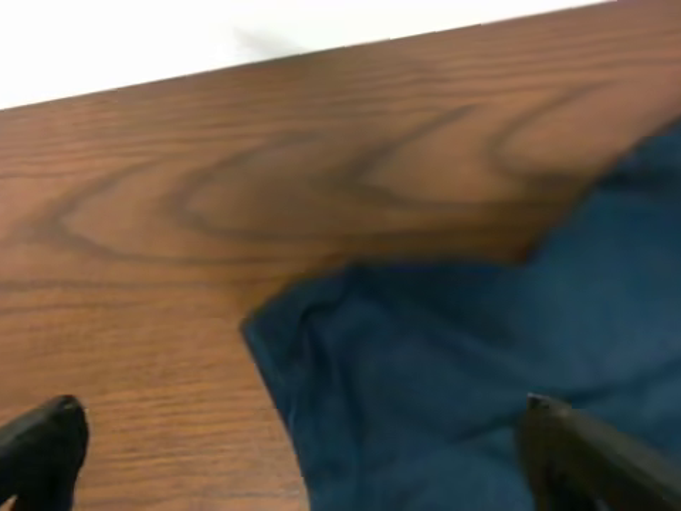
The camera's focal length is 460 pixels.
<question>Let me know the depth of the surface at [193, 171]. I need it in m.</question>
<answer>The surface at [193, 171] sits about 0.299 metres away.</answer>
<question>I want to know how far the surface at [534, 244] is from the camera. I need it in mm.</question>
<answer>Looks like 283 millimetres.</answer>
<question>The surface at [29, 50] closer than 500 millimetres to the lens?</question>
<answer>yes</answer>
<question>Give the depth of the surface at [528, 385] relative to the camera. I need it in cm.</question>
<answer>Approximately 25.7 centimetres.</answer>
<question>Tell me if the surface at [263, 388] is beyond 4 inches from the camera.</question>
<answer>yes</answer>
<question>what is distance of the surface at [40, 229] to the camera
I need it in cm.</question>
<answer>28.8 centimetres, roughly.</answer>
